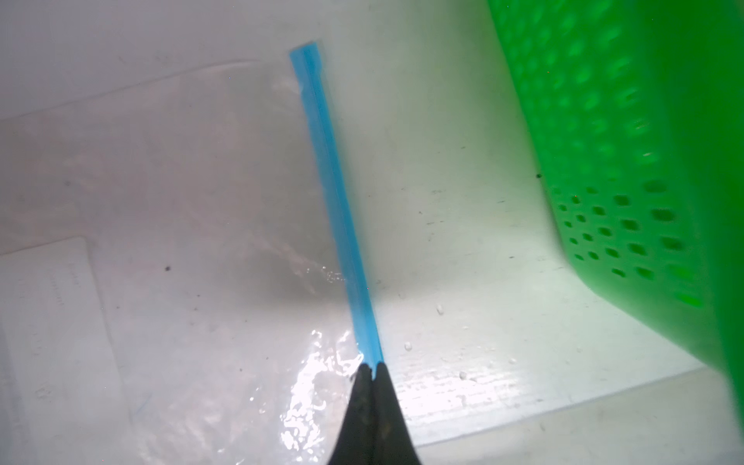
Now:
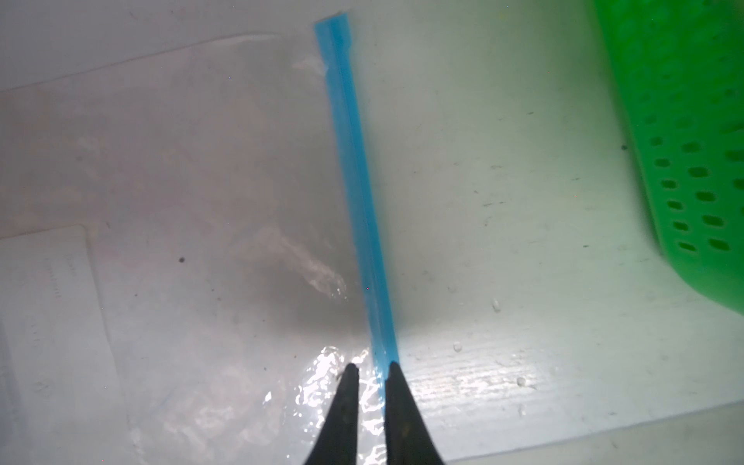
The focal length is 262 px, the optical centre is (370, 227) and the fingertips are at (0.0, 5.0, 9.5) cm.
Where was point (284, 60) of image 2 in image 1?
[264, 82]
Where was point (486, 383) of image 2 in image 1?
[433, 377]
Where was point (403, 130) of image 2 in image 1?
[366, 148]
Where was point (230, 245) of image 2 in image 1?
[220, 250]
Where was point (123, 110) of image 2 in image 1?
[118, 132]
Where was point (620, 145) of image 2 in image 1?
[535, 174]
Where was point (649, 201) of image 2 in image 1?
[556, 220]
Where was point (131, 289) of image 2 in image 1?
[131, 293]
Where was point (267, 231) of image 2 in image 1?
[254, 236]
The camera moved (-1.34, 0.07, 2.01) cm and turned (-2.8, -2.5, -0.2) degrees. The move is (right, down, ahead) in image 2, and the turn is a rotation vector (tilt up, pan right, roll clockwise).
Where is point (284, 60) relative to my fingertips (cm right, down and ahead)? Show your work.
Same point in image 1: (264, 82)
Lens distortion: small
Corrected for the turn = (264, 82) rotated by (2.8, 2.5, 0.2) degrees = (275, 67)
Disparity in x = 275 − 284 = -9 px, too small to triangulate
Depth by eye ≈ 11.3 cm
Right of the camera ≈ -3.7 cm
Down from the camera ≈ -6.8 cm
Offset = (right, down, depth) − fingertips = (-3.7, -6.8, 11.3) − (0.0, 5.0, 9.5) = (-3.7, -11.8, 1.8) cm
Would closing now pinch that exact spot? no
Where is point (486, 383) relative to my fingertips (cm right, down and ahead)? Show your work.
Same point in image 1: (433, 377)
Lens distortion: small
Corrected for the turn = (433, 377) rotated by (2.8, 2.5, 0.2) degrees = (443, 362)
Disparity in x = 443 − 486 = -43 px
Pixels from centre = 443 − 370 = 73 px
Depth = (focal length × move right − pixels from centre × move ahead) ÷ disparity = (262 × (-1.34) − 73 × 2.01) ÷ (-43) = (-351.08 − 146.73) ÷ (-43) = -497.81 ÷ (-43) = 11.6 cm
Right of the camera ≈ 5.2 cm
Down from the camera ≈ 6.5 cm
Offset = (right, down, depth) − fingertips = (5.2, 6.5, 11.6) − (0.0, 5.0, 9.5) = (5.2, 1.5, 2.1) cm
Would closing now pinch that exact spot? no
